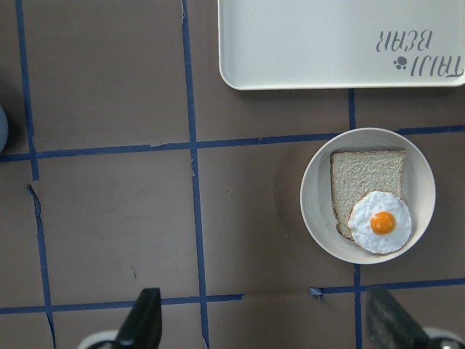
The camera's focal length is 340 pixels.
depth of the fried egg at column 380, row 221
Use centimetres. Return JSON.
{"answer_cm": 48.4}

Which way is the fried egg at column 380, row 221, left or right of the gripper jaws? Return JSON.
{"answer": "right"}

